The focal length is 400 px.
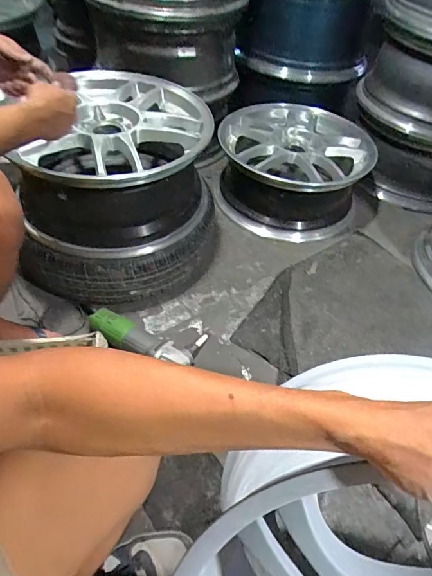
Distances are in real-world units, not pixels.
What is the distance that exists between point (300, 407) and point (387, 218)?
1086mm

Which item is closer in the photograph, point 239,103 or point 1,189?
point 1,189

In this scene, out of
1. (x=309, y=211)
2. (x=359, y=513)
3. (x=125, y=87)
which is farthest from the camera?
(x=309, y=211)

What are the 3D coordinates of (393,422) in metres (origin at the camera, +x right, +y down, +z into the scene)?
(0.115, 0.088, 0.263)

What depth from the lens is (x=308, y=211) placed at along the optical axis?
3.736ft

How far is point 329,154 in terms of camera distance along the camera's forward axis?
1.181 metres

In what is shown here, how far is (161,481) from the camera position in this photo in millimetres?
714

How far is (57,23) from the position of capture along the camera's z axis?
134.0 centimetres

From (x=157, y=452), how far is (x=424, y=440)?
178 millimetres

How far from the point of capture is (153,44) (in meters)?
1.054

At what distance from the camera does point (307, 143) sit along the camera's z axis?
121.3 cm

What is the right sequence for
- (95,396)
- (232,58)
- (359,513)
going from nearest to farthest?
(95,396) < (359,513) < (232,58)

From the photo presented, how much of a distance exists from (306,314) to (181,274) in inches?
12.40

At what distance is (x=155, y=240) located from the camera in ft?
2.910

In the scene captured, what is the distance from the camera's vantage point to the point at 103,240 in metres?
0.849

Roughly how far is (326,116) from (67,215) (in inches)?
36.80

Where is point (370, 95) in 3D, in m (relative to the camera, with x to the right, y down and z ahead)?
(0.526, -0.654, 1.372)

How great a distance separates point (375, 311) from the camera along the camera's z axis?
1019mm

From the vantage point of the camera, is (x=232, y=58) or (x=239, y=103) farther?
(x=239, y=103)

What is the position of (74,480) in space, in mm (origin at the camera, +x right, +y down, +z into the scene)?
(-122, 166, 348)

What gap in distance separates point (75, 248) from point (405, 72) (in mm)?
1119

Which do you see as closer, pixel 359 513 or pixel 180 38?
pixel 359 513

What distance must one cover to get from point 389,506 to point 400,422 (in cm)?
54.9
